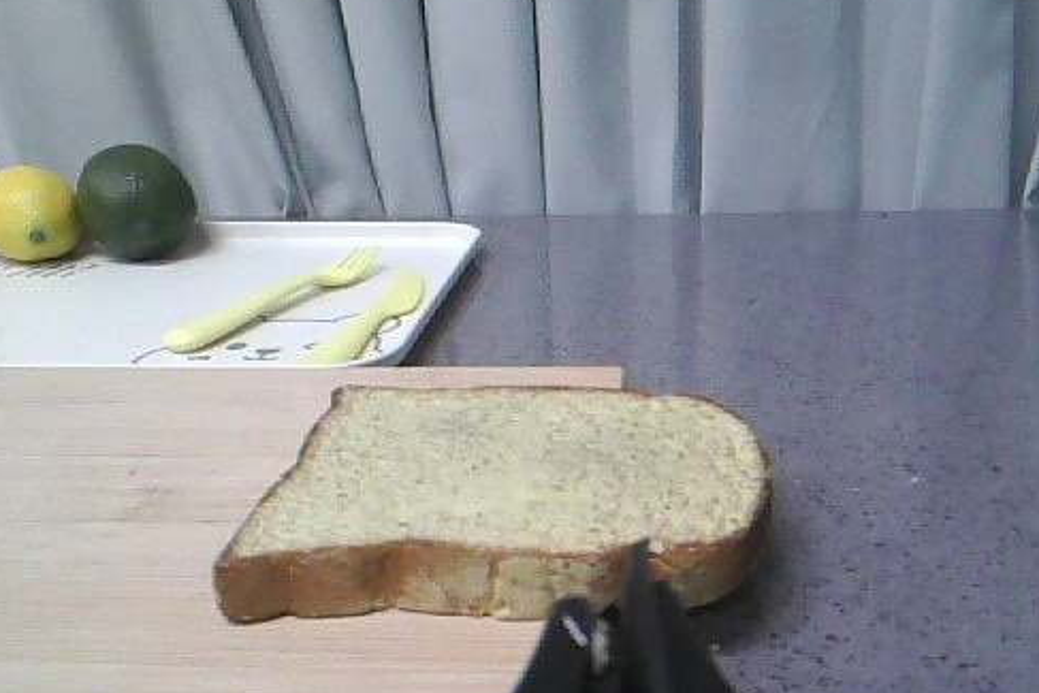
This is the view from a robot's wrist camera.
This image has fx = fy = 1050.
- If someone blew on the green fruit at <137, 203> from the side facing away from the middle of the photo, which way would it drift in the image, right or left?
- right
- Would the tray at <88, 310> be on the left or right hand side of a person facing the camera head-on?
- right
